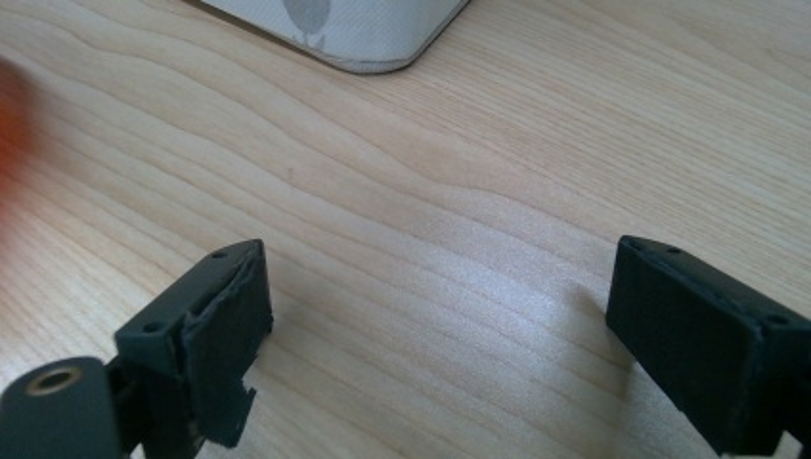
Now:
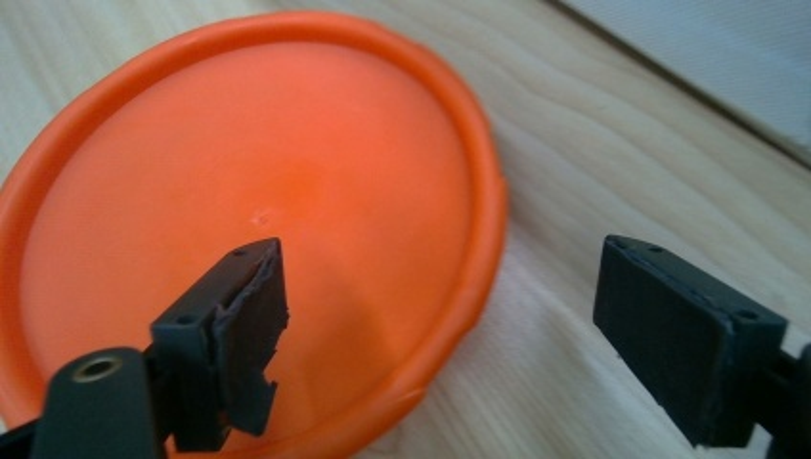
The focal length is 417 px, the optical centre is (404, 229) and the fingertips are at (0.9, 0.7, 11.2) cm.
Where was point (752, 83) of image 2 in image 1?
out of view
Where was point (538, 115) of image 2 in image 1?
[97, 66]
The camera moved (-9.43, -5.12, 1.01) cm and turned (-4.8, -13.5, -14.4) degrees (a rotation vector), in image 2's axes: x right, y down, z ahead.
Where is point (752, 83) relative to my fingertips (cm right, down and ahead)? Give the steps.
Same point in image 1: out of view, so can't triangulate
Estimated depth ~ 12.1 cm
Right of the camera = (x - centre x) * depth / focal length = (752 - 404) * 12.1 / 417 = 10.1 cm
Down from the camera = (y - centre y) * depth / focal length = (83 - 229) * 12.1 / 417 = -4.2 cm
From the fingertips = (right, down, depth) - fingertips = (10.1, -4.2, 12.1) - (0.9, 0.7, 11.2) = (9.2, -4.9, 0.9) cm
Between the fingers? no
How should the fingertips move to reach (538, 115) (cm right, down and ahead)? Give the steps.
Same point in image 1: (97, 66)
Lens distortion: small
Without the rotation = (97, 66) rotated by (4.8, 13.5, 14.4) degrees = (266, -8)
Shift in x = 266 - 538 = -272 px
Pixels from centre = 266 - 404 = -138 px
Depth = (focal length * move right - pixels from centre * move ahead) / shift = (417 * (-9.43) - (-138) * 1.01) / (-272) = (-3932.31 - (-139.38)) / (-272) = -3792.93 / (-272) = 13.9 cm
Right of the camera = (x - centre x) * depth / focal length = (538 - 404) * 13.9 / 417 = 4.5 cm
Down from the camera = (y - centre y) * depth / focal length = (115 - 229) * 13.9 / 417 = -3.8 cm
From the fingertips = (right, down, depth) - fingertips = (4.5, -3.8, 13.9) - (0.9, 0.7, 11.2) = (3.6, -4.5, 2.7) cm
Between the fingers? no
